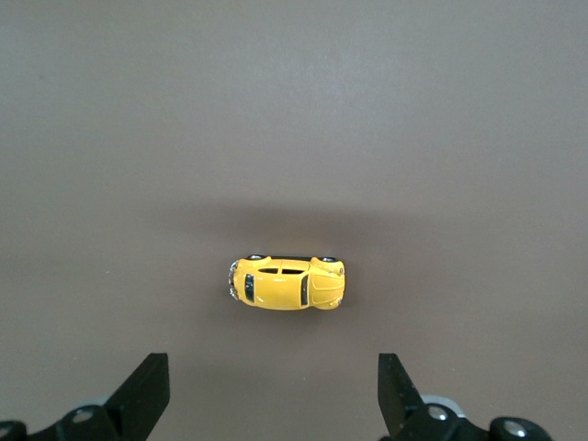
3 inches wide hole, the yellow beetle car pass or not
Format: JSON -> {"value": true}
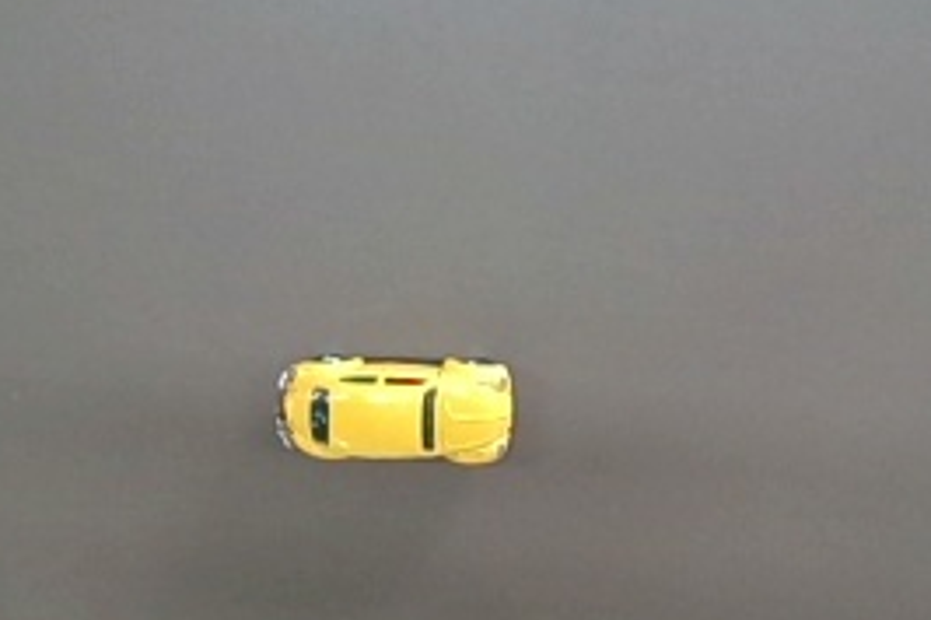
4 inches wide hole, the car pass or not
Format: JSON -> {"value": true}
